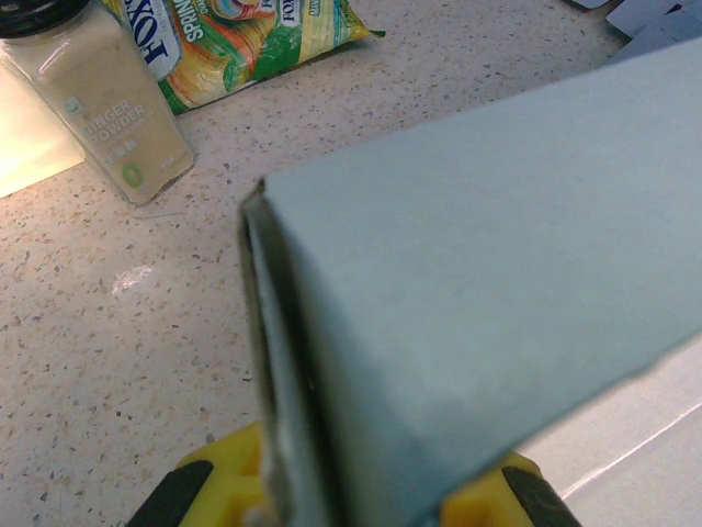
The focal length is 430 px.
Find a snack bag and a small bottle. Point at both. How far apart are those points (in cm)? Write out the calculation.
Snack bag: at (205, 48), depth ≈ 24.7 cm
Small bottle: at (81, 60), depth ≈ 15.9 cm
Difference in the image plane ≈ 5.1 cm
Depth difference = 24.7 − 15.9 = 8.8 cm
Straight-line distance = √(difference in the image plane² + depth difference²) = √(5.1² + 8.8²) = 10.2 cm
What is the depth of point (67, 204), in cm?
22.9
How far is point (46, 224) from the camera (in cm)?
22.3
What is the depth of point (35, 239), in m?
0.219
